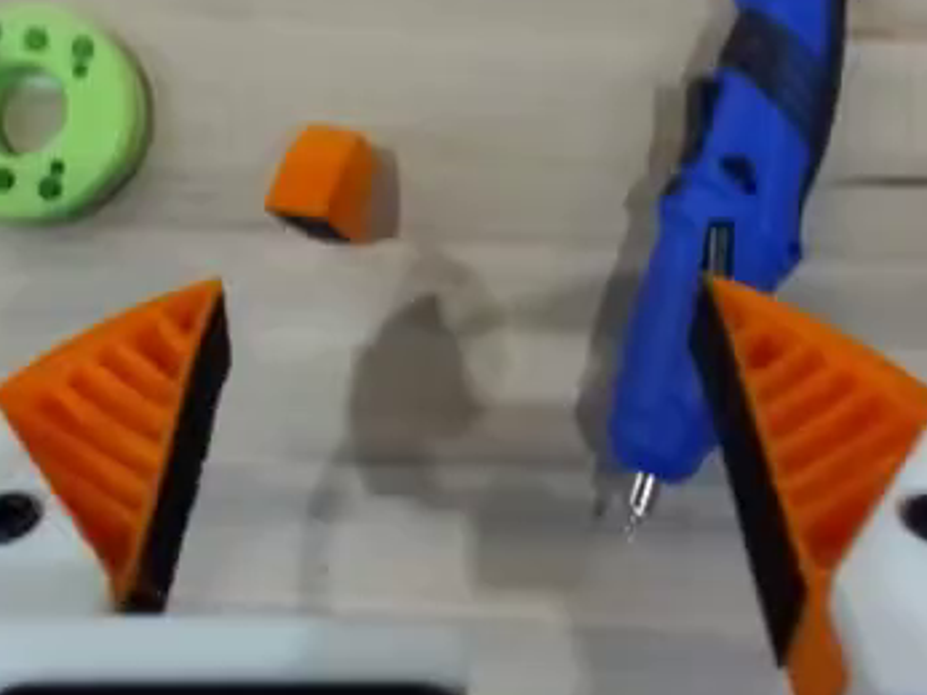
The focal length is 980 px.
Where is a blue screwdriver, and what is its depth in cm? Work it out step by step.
Position in the image: (760, 108)
Opposite edges: (658, 229), (795, 264)
Apparent size = √((795 − 658)² + (264 − 229)²) = 141 px
Real size ≈ 5.1 cm
Distance = focal length × real size ÷ apparent size = 980 × 5.1 ÷ 141 = 35.4 cm
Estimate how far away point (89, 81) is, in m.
0.381
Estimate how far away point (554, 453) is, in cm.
38.2
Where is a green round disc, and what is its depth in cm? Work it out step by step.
Position in the image: (17, 41)
Opposite edges: (30, 4), (30, 220)
Apparent size = 220 − 4 = 216 px
Real size ≈ 8.6 cm
Distance = focal length × real size ÷ apparent size = 980 × 8.6 ÷ 216 = 39.0 cm
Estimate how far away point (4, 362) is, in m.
0.395
